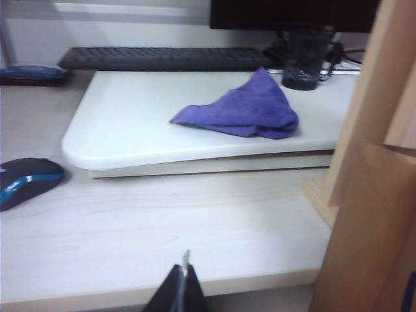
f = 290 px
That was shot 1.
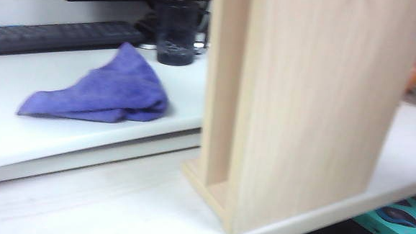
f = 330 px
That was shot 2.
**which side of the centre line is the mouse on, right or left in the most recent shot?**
right

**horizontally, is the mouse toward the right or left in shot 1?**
left

